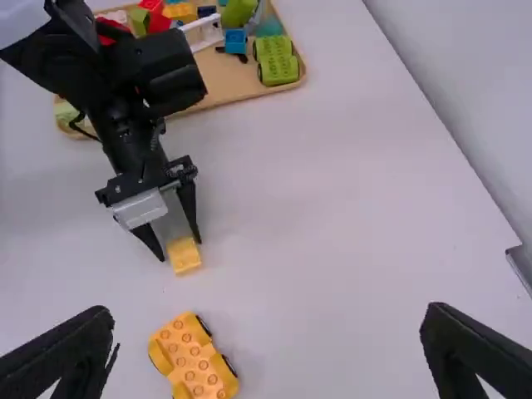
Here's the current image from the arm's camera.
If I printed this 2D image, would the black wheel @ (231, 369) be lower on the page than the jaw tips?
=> yes
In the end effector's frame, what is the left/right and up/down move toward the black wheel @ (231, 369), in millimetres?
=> left by 36 mm / down by 213 mm
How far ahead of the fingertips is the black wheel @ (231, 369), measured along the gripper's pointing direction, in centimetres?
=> 14.5 cm
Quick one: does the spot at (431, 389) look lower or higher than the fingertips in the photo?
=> lower
